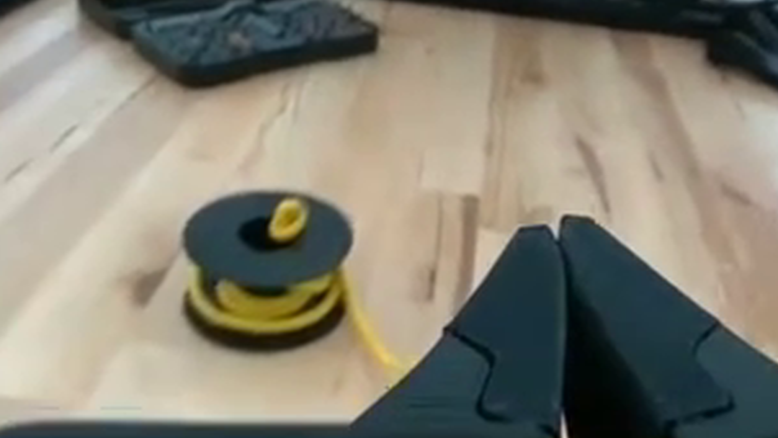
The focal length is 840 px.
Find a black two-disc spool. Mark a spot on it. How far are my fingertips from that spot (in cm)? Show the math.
Where the fingertips would meet: at (555, 264), depth ~ 11.0 cm
Black two-disc spool: at (269, 238), depth ~ 34.0 cm
Ahead = object depth - fingertip depth = 34.0 - 11.0 = 23.0 cm
Right of the fingertips ~ -9.5 cm
Down from the fingertips ~ 3.0 cm
Straight-line distance = sqrt(ahead**2 + right**2 + down**2) = sqrt(23.0**2 + (-9.5)**2 + 3.0**2) = 25.1 cm
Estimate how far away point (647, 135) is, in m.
0.55
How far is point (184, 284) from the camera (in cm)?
35.8
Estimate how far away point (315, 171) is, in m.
0.46
